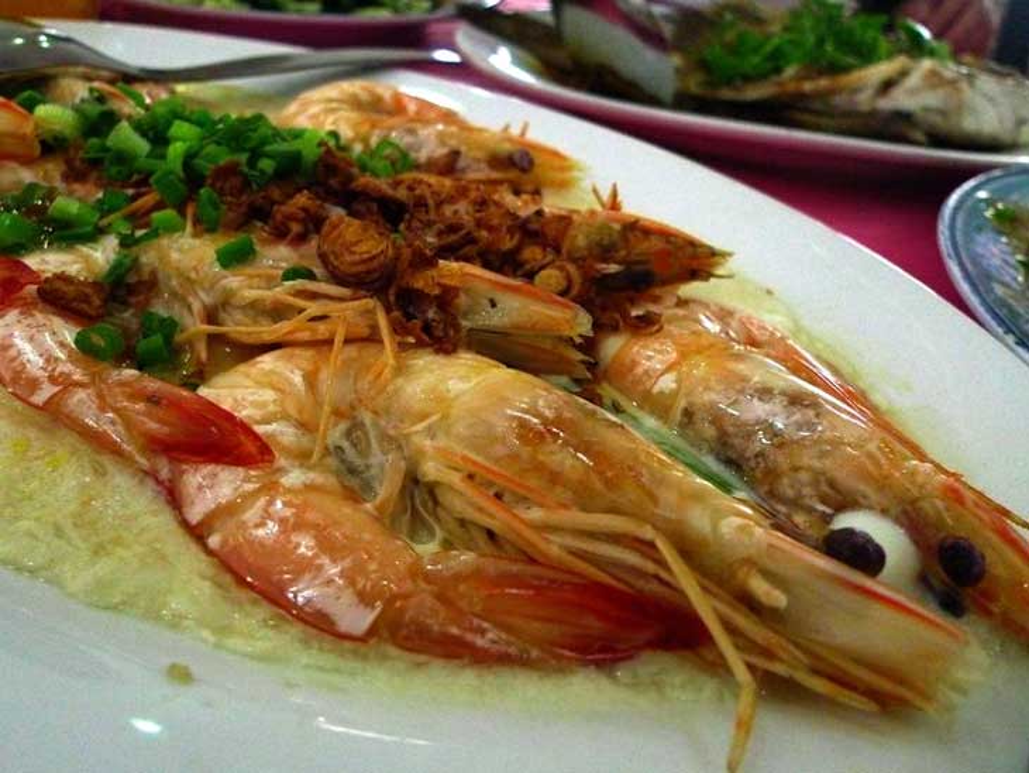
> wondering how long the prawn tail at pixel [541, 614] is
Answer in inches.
About 1.7 in.
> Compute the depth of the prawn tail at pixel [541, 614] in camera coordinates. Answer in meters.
Close to 0.186 m.
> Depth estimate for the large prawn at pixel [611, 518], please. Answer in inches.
About 7.5 in.
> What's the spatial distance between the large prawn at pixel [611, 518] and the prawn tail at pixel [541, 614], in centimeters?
Roughly 1.7 cm in a straight line.
